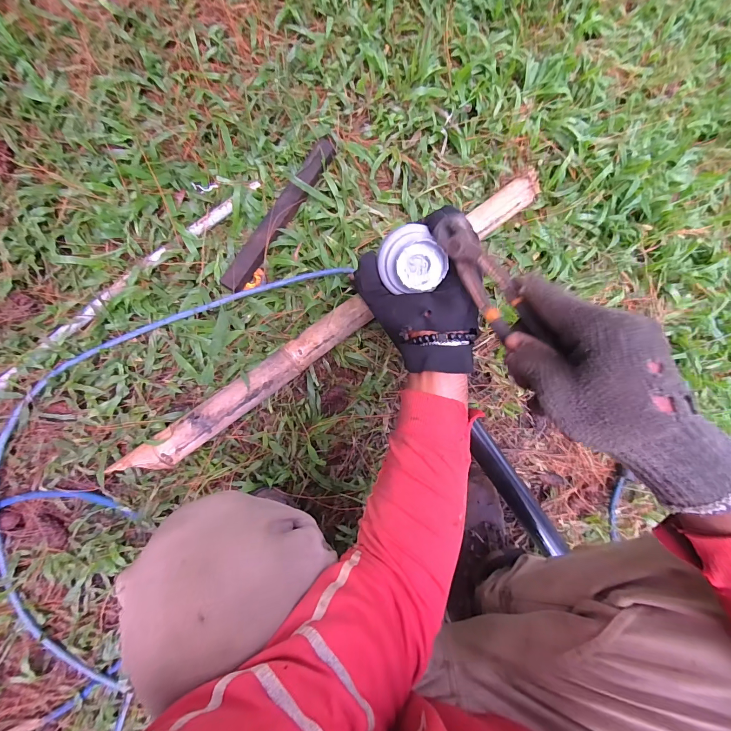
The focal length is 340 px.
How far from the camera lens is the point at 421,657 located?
10.30 inches

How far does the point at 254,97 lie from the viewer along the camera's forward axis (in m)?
0.619

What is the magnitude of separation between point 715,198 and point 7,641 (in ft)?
5.233

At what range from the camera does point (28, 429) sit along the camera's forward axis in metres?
0.546

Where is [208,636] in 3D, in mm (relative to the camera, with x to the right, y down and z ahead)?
(-90, 156, 193)

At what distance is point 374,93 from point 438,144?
15.9 cm

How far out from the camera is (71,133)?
56.4 centimetres

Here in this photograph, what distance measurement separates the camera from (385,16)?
2.187ft

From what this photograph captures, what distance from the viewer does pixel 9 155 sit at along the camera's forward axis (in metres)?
0.549

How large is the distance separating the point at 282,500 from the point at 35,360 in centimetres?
45.6

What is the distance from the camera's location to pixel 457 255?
0.308 metres

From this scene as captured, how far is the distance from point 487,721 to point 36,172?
916 mm

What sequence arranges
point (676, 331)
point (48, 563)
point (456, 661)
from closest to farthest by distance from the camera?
point (456, 661) → point (48, 563) → point (676, 331)

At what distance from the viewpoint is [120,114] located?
571mm

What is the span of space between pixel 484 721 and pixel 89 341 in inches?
27.56

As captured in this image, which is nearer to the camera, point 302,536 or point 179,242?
point 302,536

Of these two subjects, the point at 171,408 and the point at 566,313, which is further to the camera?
the point at 171,408

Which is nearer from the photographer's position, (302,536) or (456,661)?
(302,536)

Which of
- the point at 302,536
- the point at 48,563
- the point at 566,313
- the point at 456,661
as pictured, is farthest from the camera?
the point at 48,563

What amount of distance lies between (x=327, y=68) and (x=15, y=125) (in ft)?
1.789

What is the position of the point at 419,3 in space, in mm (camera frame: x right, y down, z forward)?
(109, -735, 681)

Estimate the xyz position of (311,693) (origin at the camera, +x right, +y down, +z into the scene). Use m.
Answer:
(-0.029, 0.180, 0.184)

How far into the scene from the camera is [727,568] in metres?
0.203
